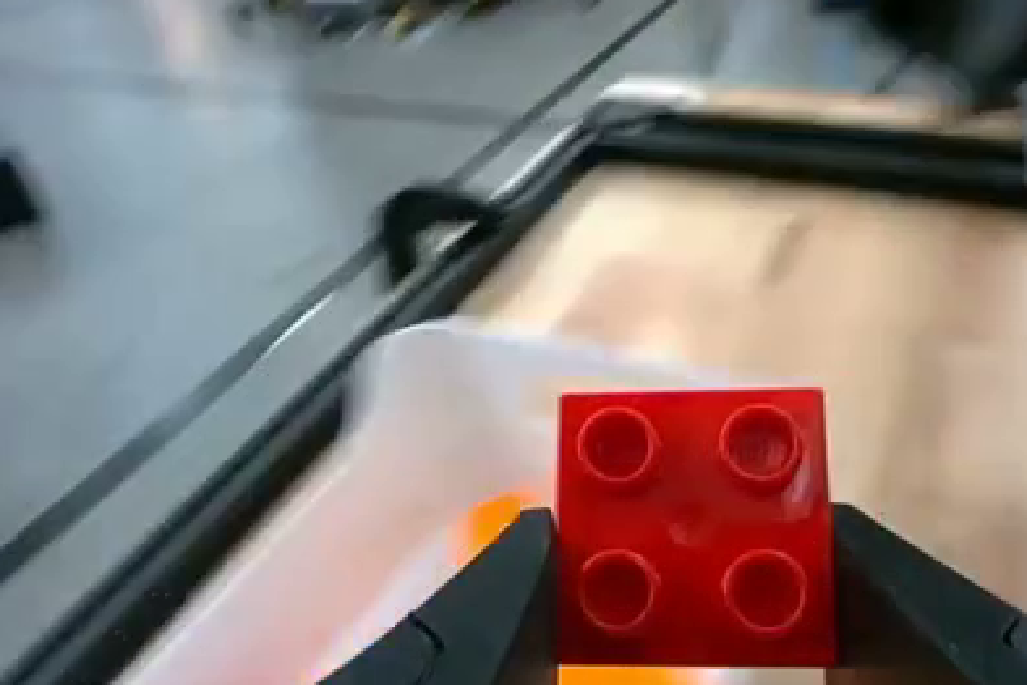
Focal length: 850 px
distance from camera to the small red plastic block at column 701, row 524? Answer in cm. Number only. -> 9.4
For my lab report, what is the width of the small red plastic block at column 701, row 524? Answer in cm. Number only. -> 3.0
